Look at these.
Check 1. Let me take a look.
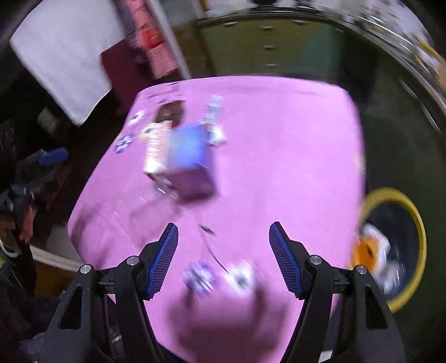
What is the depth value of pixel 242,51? Its depth is about 53.0in.
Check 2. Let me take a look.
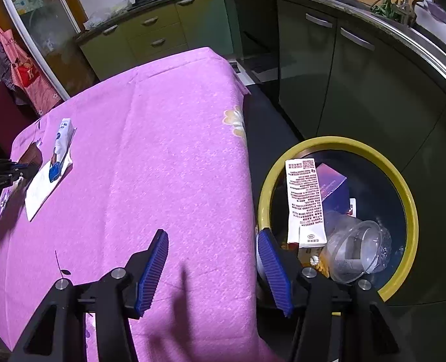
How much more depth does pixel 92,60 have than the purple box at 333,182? About 39.1in further away.
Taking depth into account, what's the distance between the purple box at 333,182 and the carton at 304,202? Approximately 3.6in.
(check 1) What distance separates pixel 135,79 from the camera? Roughly 42.7in from the viewpoint.
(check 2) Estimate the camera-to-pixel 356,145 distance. That's 9.8in.
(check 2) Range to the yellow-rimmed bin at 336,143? The yellow-rimmed bin at 336,143 sits about 10.1in away.
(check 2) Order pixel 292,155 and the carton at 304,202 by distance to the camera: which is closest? The carton at 304,202 is in front.
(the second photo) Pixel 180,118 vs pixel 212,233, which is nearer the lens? Pixel 212,233, I think.
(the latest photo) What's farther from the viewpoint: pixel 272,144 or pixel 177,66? Farther: pixel 272,144
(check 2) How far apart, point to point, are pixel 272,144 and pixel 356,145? Close to 35.0in.
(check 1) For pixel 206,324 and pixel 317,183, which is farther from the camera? That would be pixel 317,183.
